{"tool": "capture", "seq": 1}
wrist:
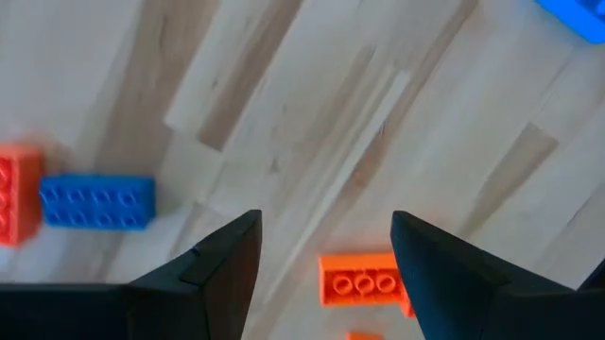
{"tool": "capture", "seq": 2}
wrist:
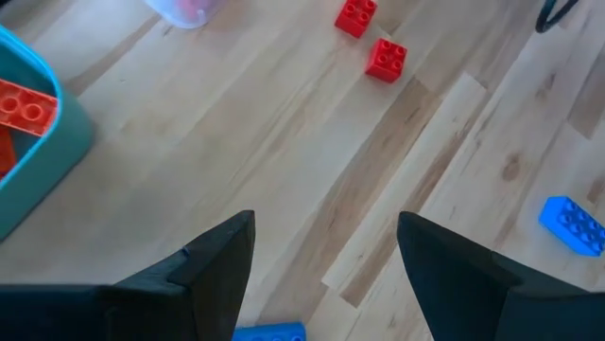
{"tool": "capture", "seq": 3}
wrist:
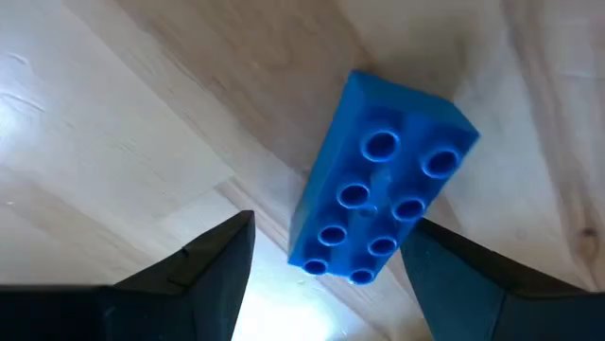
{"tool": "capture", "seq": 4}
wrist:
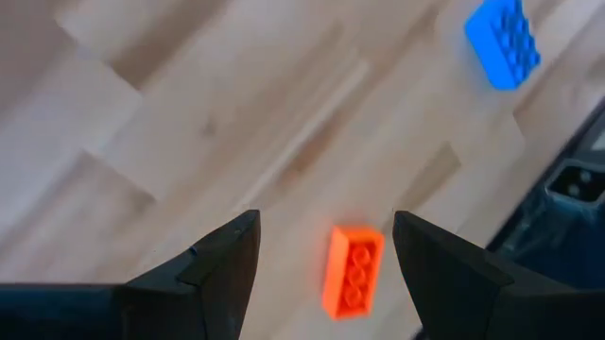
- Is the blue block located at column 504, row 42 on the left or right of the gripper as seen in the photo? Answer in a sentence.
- Measured against the claw, the blue block located at column 504, row 42 lies right.
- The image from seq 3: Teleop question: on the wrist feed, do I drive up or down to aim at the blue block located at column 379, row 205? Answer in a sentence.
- To line up on the blue block located at column 379, row 205, the camera view shows the gripper should go up.
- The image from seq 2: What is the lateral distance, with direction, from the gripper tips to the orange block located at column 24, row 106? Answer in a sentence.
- Compared with the fingertips, the orange block located at column 24, row 106 sits off to the side by 230 millimetres to the left.
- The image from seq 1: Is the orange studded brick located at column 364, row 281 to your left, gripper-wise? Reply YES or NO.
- NO
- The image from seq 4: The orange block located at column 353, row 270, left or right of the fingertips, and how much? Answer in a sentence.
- The off-center distance of the orange block located at column 353, row 270 from the gripper centerline is 25 millimetres to the right.
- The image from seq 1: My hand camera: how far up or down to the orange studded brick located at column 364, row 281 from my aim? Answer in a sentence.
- The TCP, moving up or down in the tool frame to center on the orange studded brick located at column 364, row 281, needs to go 104 millimetres down.
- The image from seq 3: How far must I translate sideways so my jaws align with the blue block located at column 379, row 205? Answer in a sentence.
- I need to move sideways to line up with the blue block located at column 379, row 205, and the move is 11 millimetres to the right.
